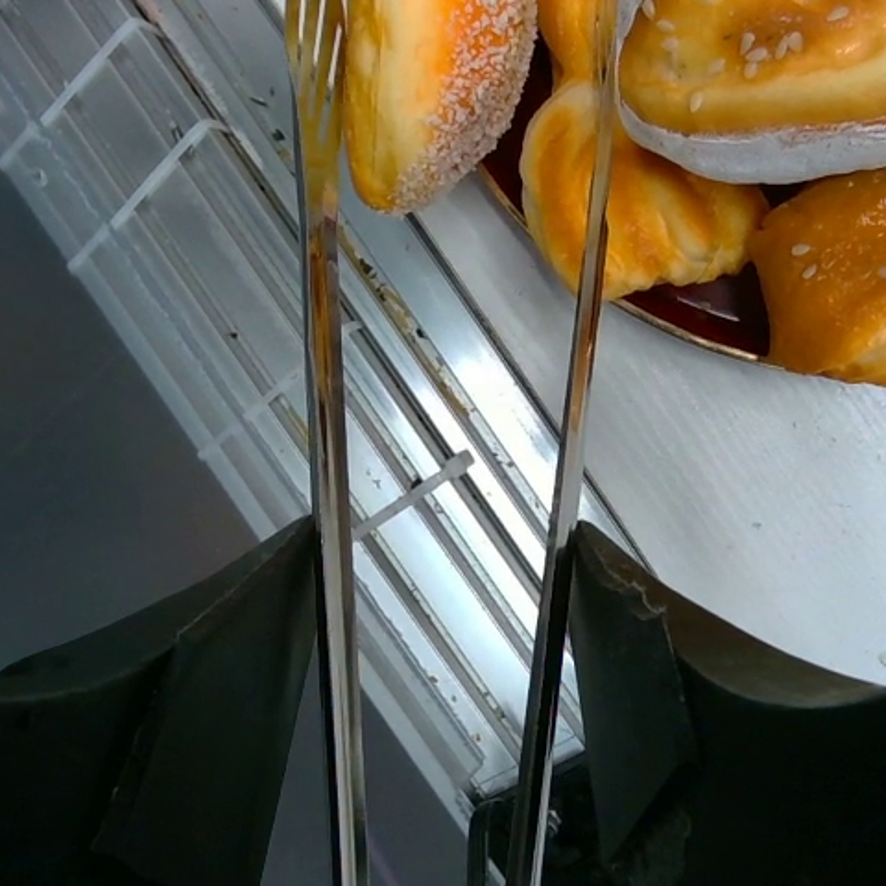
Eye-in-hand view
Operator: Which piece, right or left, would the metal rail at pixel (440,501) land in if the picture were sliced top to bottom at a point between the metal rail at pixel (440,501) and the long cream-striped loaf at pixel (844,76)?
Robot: Left.
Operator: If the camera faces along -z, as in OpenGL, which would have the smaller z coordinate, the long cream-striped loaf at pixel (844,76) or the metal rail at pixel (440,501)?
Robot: The metal rail.
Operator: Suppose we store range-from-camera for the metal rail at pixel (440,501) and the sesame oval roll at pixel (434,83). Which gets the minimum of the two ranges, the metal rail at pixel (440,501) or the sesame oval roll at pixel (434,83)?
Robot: The sesame oval roll.
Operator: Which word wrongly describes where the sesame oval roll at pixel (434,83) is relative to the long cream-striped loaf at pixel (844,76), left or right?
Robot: Right.
